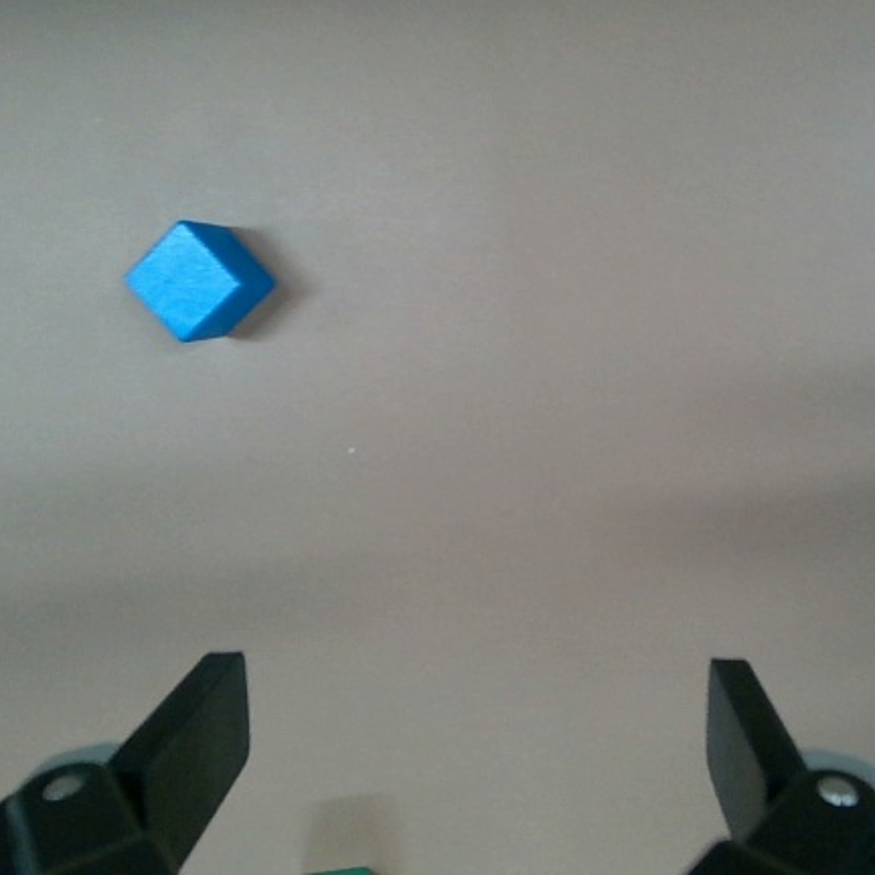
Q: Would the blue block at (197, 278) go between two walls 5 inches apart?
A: Yes.
